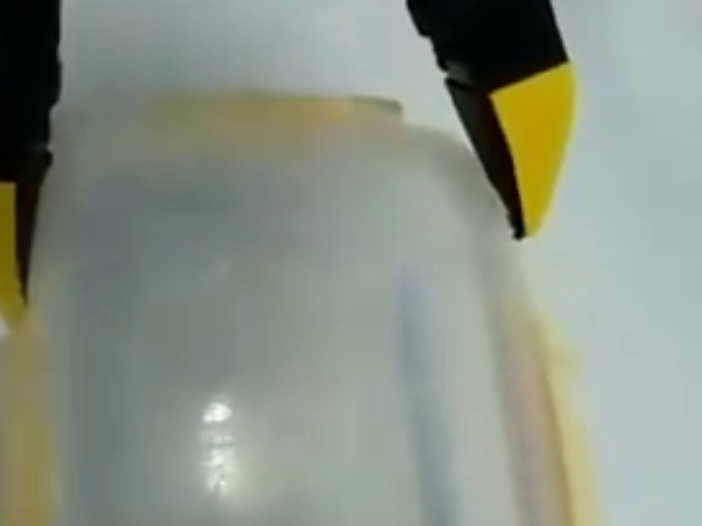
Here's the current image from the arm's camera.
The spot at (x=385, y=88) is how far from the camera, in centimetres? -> around 24.5 centimeters
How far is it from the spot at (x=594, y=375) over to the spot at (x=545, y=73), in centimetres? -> around 13.5 centimeters
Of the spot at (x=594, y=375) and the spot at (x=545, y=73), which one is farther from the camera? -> the spot at (x=594, y=375)
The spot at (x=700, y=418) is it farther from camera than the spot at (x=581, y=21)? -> no
